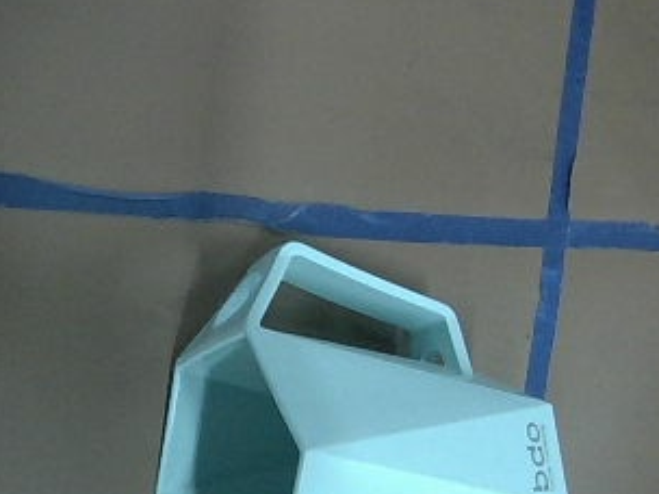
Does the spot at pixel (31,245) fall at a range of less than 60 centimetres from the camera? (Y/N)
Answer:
Y.
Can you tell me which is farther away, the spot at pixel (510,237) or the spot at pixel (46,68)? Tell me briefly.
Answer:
The spot at pixel (510,237) is farther.
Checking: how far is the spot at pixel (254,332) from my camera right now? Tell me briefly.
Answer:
It's about 27.1 centimetres away.
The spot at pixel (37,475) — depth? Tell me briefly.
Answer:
28.7 centimetres, roughly.
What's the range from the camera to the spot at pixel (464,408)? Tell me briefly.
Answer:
Roughly 29.2 centimetres from the viewpoint.
